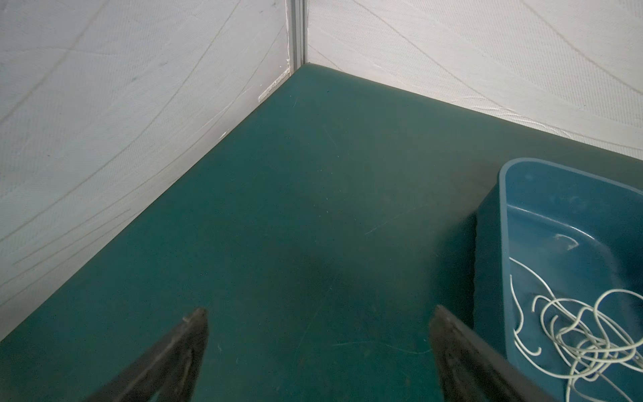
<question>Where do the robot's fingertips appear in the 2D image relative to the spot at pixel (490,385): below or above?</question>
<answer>above</answer>
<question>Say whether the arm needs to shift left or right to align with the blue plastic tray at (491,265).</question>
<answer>right</answer>
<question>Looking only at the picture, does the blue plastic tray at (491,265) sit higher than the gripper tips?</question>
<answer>yes</answer>
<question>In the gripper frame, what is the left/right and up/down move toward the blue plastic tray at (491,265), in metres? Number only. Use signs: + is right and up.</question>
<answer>[0.152, -0.051]</answer>
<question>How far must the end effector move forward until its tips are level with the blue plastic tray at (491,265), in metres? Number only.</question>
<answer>0.084</answer>
